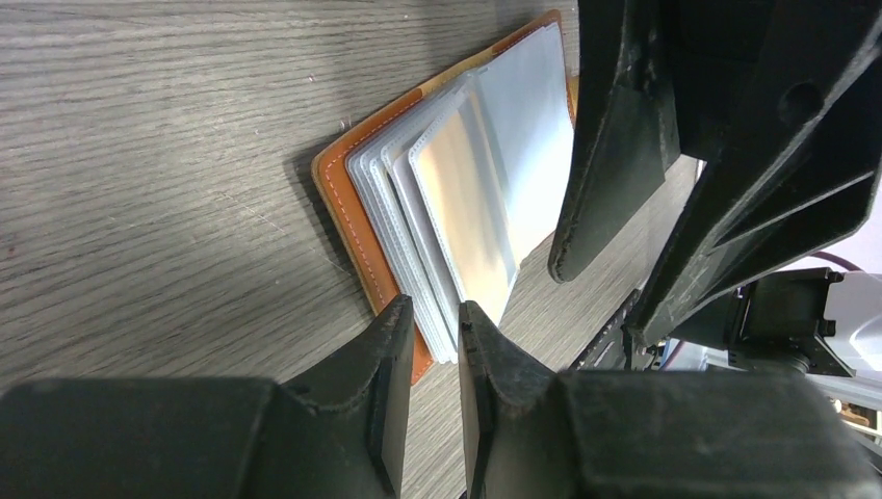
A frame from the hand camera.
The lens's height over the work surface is 121 mm.
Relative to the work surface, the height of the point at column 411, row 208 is 19 mm.
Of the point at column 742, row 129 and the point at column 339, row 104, the point at column 339, row 104 is lower.
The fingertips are 27 mm off the work surface.
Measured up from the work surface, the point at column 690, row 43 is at 79 mm.
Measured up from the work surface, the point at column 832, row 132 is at 119 mm.
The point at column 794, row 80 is 110 mm above the work surface.
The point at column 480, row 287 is 18 mm above the work surface.
